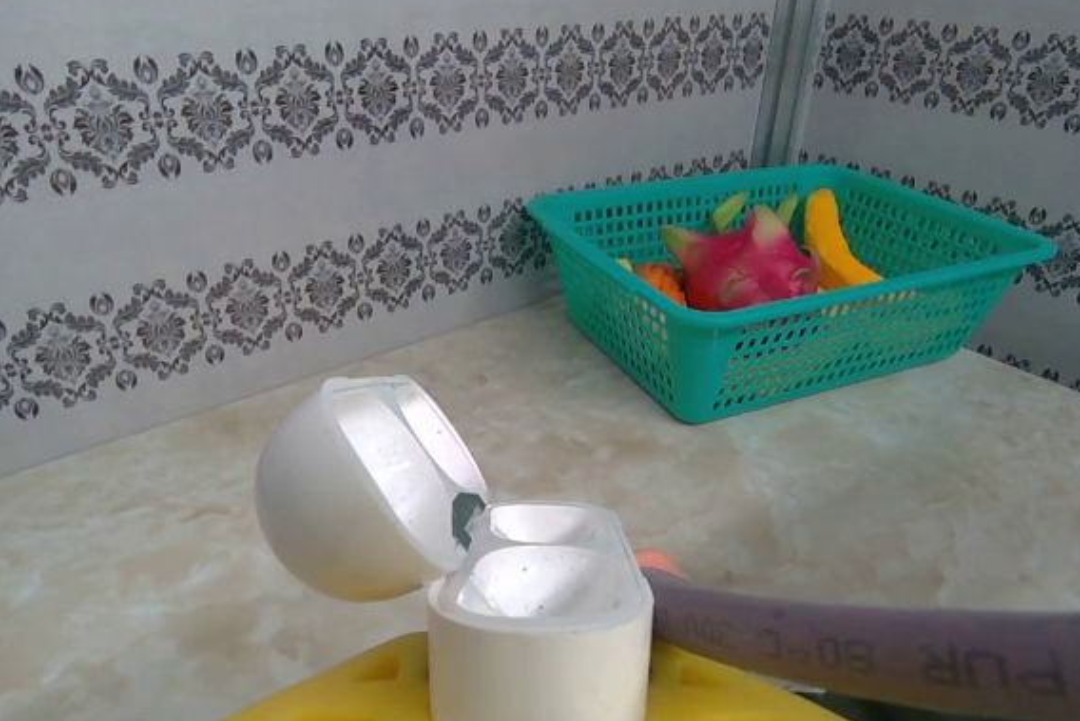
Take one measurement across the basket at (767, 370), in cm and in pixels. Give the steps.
Real span ≈ 36.4 cm
Opposite edges: (569, 315), (1048, 257)
Span in pixels = √((1048 − 569)² + (315 − 257)²) = 482 px
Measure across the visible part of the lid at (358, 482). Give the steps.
Real span ≈ 1.9 cm
Opposite edges: (300, 405), (430, 578)
Span in pixels = √((430 − 300)² + (578 − 405)²) = 216 px
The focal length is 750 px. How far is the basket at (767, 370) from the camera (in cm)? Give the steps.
Distance from the camera = focal length × real span / span in pixels = 750 × 36.4 / 482 = 56.6 cm
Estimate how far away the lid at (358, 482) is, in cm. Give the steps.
Distance from the camera = focal length × real span / span in pixels = 750 × 1.9 / 216 = 6.6 cm
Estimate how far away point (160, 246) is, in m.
0.481
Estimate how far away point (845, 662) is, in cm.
6.4
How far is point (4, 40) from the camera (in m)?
0.390
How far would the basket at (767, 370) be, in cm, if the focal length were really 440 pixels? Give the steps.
Distance from the camera = focal length × real span / span in pixels = 440 × 36.4 / 482 = 33.2 cm
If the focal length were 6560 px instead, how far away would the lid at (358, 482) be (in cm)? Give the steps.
Distance from the camera = focal length × real span / span in pixels = 6560 × 1.9 / 216 = 57.7 cm
